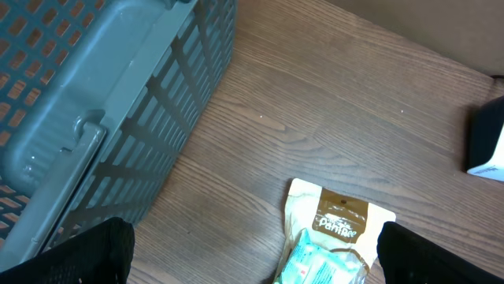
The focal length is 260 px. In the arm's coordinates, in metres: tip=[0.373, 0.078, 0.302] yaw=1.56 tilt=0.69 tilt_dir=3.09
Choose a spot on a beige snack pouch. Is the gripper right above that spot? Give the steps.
Beige snack pouch: pixel (335, 222)
Going straight down, the gripper lands at: (244, 209)
Error right in the picture ≈ 0.125 m
Error up in the picture ≈ -0.014 m
Picture right, in the arm's axes = (cos(yaw), sin(yaw)) = (cos(1.56), sin(1.56)) = (0.011, 1.000)
Picture up, in the arm's axes = (-sin(yaw), cos(yaw)) = (-1.000, 0.011)
Move = error right × picture right + error up × picture up = 0.125 × (0.011, 1.000) + (-0.014) × (-1.000, 0.011) = (0.015, 0.125) m
Goal = tip + move = (0.373, 0.078) + (0.015, 0.125) = (0.388, 0.203) m
Length of the move = √(0.015² + 0.125²) = 0.126 m
Lined up (within 0.02 m)? 0.126 ≥ 0.02, so no
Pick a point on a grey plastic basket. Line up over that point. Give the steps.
Grey plastic basket: pixel (114, 64)
Going straight down, the gripper lands at: (244, 209)
Error right in the picture ≈ -0.225 m
Error up in the picture ≈ 0.234 m
Picture right, in the arm's axes = (cos(yaw), sin(yaw)) = (cos(1.56), sin(1.56)) = (0.011, 1.000)
Picture up, in the arm's axes = (-sin(yaw), cos(yaw)) = (-1.000, 0.011)
Move = error right × picture right + error up × picture up = -0.225 × (0.011, 1.000) + 0.234 × (-1.000, 0.011) = (-0.236, -0.222) m
Goal = tip + move = (0.373, 0.078) + (-0.236, -0.222) = (0.137, -0.144) m
Length of the move = √((-0.236)² + (-0.222)²) = 0.324 m
Lined up already (within 0.02 m)? 0.324 ≥ 0.02, so no
